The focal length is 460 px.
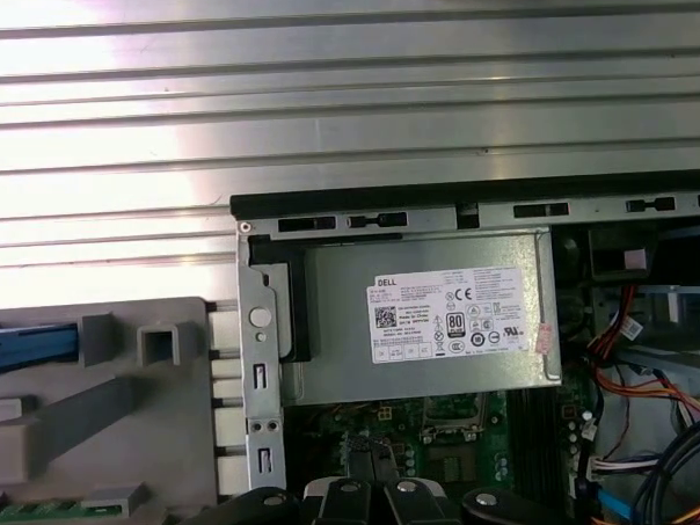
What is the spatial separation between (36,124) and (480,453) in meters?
0.453

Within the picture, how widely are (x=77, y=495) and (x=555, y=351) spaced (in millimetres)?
374

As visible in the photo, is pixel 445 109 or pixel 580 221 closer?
pixel 580 221

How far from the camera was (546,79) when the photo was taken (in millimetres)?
397

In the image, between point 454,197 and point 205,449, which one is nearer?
point 454,197

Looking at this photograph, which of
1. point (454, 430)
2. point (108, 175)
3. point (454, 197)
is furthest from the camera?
point (108, 175)

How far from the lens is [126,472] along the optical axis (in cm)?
35.9

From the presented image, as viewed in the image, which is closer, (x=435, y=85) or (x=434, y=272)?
(x=434, y=272)

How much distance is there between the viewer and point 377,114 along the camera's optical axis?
38.9 centimetres

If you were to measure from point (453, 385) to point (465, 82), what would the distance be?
27.7 centimetres

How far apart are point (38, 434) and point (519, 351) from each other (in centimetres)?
25.3

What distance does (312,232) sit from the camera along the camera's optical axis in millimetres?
214

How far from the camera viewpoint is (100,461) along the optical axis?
35.9 centimetres

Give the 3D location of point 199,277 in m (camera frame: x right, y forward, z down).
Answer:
(-0.124, 0.377, 0.012)

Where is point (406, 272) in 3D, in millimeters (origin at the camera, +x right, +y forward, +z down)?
(27, 224, 5)

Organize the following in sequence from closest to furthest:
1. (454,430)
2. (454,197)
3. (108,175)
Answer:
1. (454,197)
2. (454,430)
3. (108,175)

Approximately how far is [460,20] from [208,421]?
1.304 ft

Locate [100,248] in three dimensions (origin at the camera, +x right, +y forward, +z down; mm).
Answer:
(-207, 375, -12)

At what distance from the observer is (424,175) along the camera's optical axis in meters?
0.388

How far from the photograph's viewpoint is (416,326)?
0.223 m

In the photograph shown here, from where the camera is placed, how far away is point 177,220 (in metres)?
0.379

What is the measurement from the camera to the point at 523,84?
1.298ft

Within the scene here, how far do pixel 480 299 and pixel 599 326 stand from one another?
19.5cm
